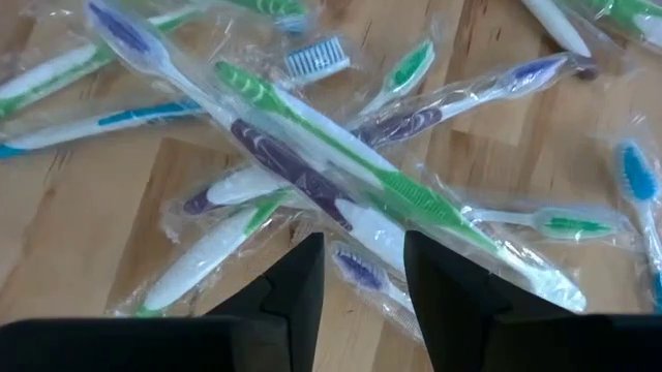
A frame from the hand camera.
Q: How far away is the green-handled toothbrush located at 42,81 from the hand's fingertips?
A: 93 mm
B: 180 mm
A: B
Q: How far away is the blue toothbrush located at 107,123 from the hand's fingertips?
A: 375 mm
B: 88 mm
C: 231 mm
D: 142 mm
A: D
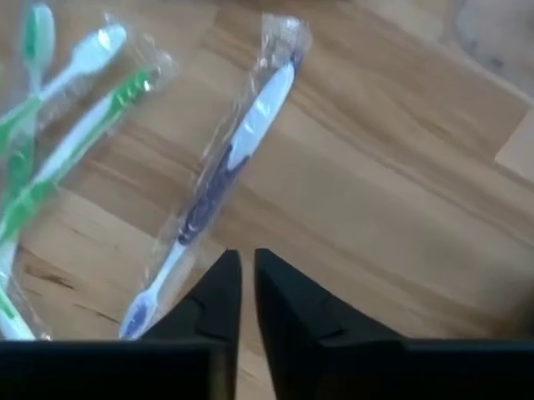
Q: How far away is the toothbrush located at 253,128 from the hand's fingertips?
A: 138 mm
B: 98 mm
A: B
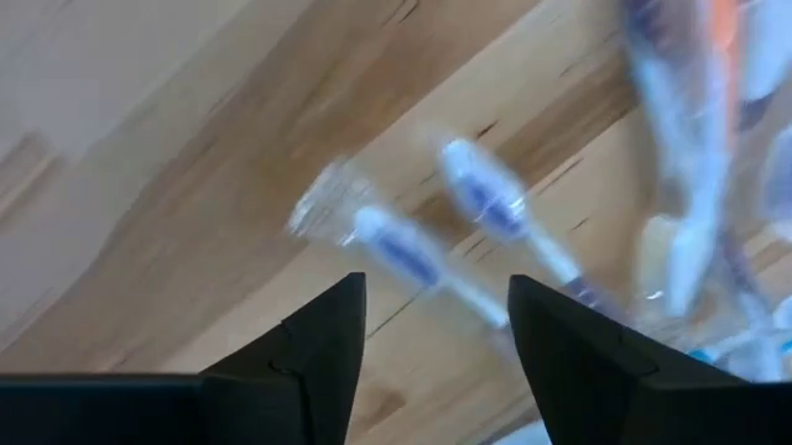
Q: How far away is the toothbrush located at 488,190 from the hand's fingertips?
A: 34 mm
B: 59 mm
A: A
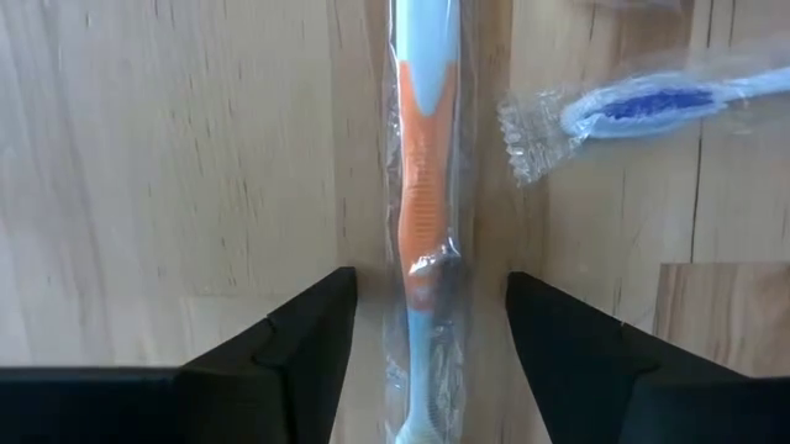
Q: How far away is the toothbrush located at 424,65 from the hand's fingertips?
A: 87 mm
B: 59 mm
A: B
